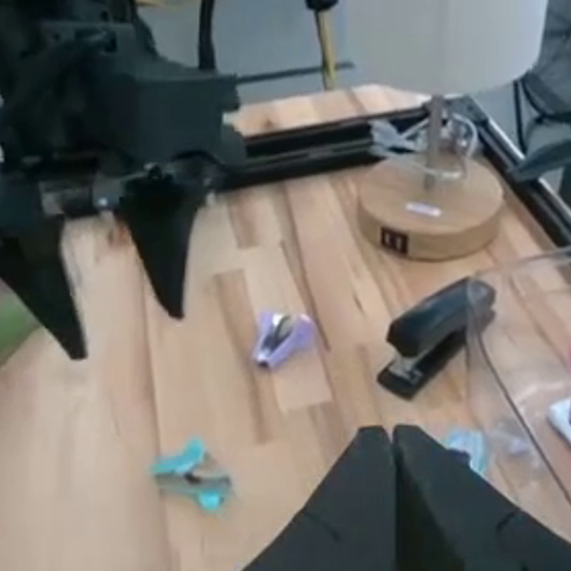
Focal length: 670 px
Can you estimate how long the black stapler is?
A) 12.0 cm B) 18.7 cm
A

